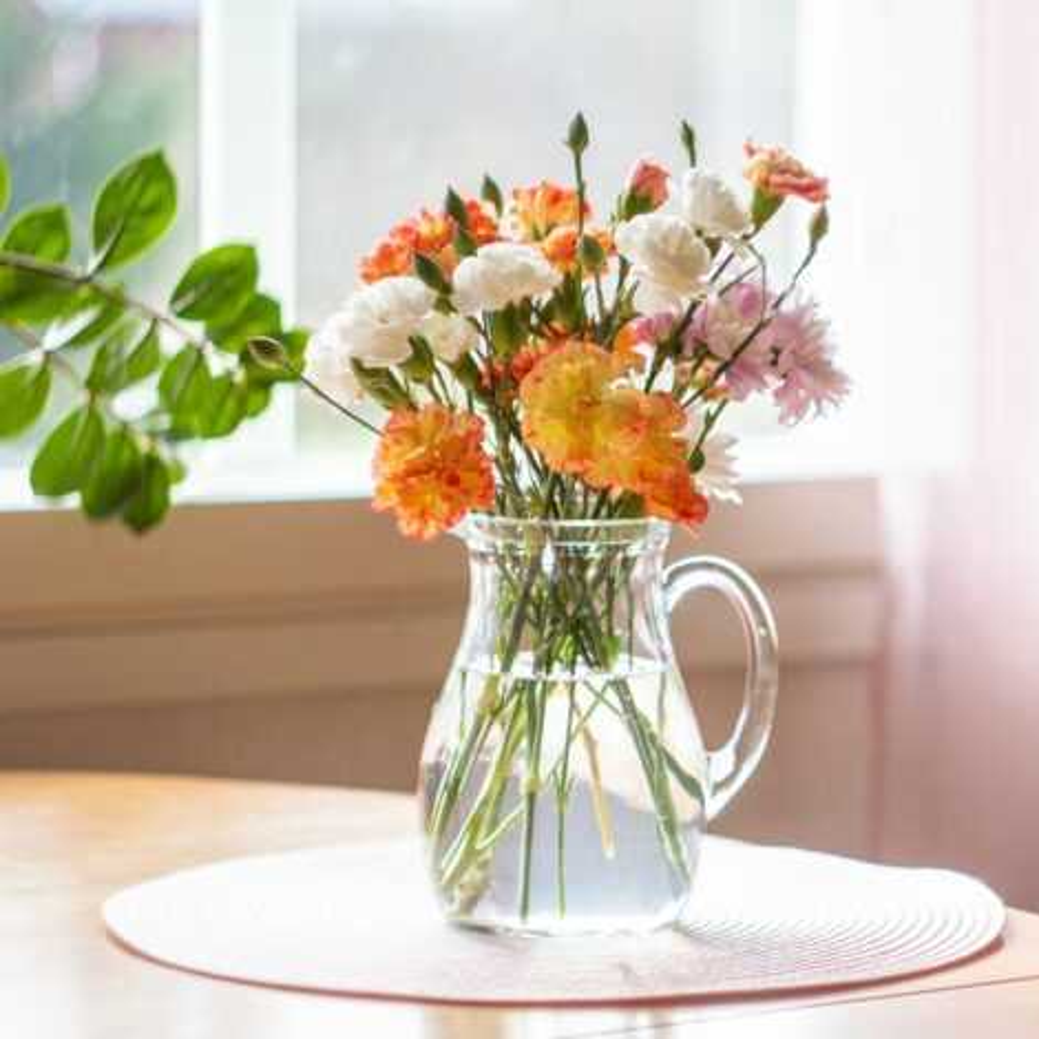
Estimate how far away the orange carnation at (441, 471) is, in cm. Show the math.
Endpoints: (434, 403), (434, 538)
Real size ≈ 5.5 cm
Size in the image = 538 - 403 = 135 px
Focal length ≈ 3970 px
Distance = focal length · real size / size in the image = 3970 · 5.5 / 135 = 161.7 cm
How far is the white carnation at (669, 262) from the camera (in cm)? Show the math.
Endpoints: (664, 212), (664, 311)
Real size ≈ 4.1 cm
Size in the image = 311 - 212 = 99 px
Distance = focal length · real size / size in the image = 3970 · 4.1 / 99 = 164.4 cm
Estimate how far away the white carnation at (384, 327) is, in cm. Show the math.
Endpoints: (389, 277), (389, 365)
Real size ≈ 3.6 cm
Size in the image = 365 - 277 = 88 px
Distance = focal length · real size / size in the image = 3970 · 3.6 / 88 = 162.4 cm
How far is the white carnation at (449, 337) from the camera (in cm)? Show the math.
Endpoints: (421, 334), (478, 334)
Real size ≈ 2.3 cm
Size in the image = 478 - 421 = 57 px
Distance = focal length · real size / size in the image = 3970 · 2.3 / 57 = 160.2 cm
